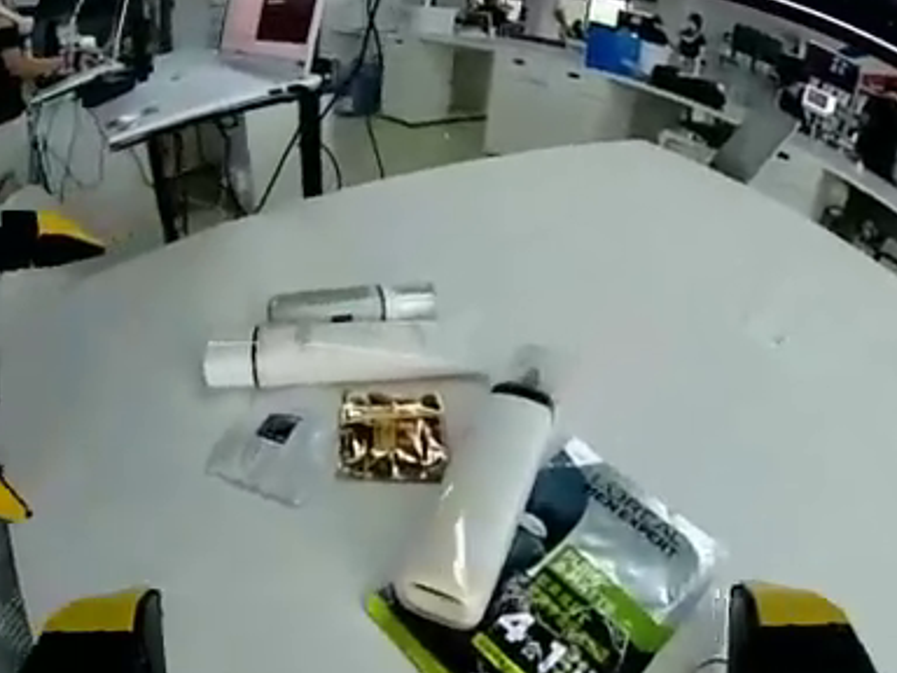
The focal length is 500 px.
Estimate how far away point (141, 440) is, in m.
0.266
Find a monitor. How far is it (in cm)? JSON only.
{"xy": [274, 10], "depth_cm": 49.9}
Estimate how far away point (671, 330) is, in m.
0.395
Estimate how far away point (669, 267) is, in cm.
48.9
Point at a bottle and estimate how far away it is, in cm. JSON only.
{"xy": [449, 573], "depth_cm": 18.8}
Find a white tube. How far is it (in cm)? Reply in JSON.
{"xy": [283, 351], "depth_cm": 29.5}
